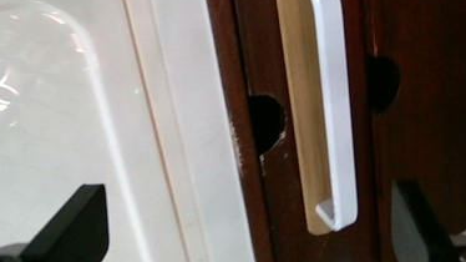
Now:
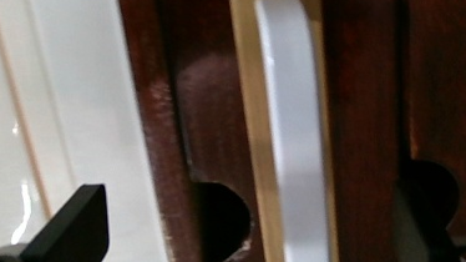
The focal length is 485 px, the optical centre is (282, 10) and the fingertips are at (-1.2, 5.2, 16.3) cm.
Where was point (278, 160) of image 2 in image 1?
[321, 57]
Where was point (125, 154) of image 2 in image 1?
[207, 85]
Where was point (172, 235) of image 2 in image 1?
[238, 136]
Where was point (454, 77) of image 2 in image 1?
[392, 4]
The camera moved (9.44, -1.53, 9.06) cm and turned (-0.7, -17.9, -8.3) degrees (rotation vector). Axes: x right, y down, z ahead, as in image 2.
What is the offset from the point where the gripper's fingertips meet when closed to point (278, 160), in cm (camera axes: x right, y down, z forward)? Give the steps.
Match in image 1: (321, 57)
Lens distortion: small
Corrected for the turn = (321, 57) rotated by (0.7, 17.9, 8.3) degrees = (474, 71)
Shift in x = 474 - 278 = 196 px
Pixels from centre = 474 - 282 = 192 px
Depth = (focal length × move right - pixels from centre × move ahead) / shift = (485 × 9.44 - 192 × 9.06) / 196 = (4578.4 - 1739.52) / 196 = 2838.88 / 196 = 14.5 cm
Right of the camera = (x - centre x) × depth / focal length = (278 - 282) × 14.5 / 485 = -0.1 cm
Down from the camera = (y - centre y) × depth / focal length = (160 - 10) × 14.5 / 485 = 4.5 cm
From the fingertips = (right, down, depth) - fingertips = (-0.1, 4.5, 14.5) - (-1.2, 5.2, 16.3) = (1.1, -0.7, -1.8) cm
Between the fingers? maybe
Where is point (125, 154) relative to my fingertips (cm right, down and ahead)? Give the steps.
Match in image 1: (207, 85)
Lens distortion: small
Corrected for the turn = (207, 85) rotated by (0.7, 17.9, 8.3) degrees = (350, 78)
Shift in x = 350 - 125 = 225 px
Pixels from centre = 350 - 282 = 68 px
Depth = (focal length × move right - pixels from centre × move ahead) / shift = (485 × 9.44 - 68 × 9.06) / 225 = (4578.4 - 616.08) / 225 = 3962.32 / 225 = 17.6 cm
Right of the camera = (x - centre x) × depth / focal length = (125 - 282) × 17.6 / 485 = -5.7 cm
Down from the camera = (y - centre y) × depth / focal length = (154 - 10) × 17.6 / 485 = 5.2 cm
From the fingertips = (right, down, depth) - fingertips = (-5.7, 5.2, 17.6) - (-1.2, 5.2, 16.3) = (-4.5, 0.0, 1.3) cm
Between the fingers? maybe
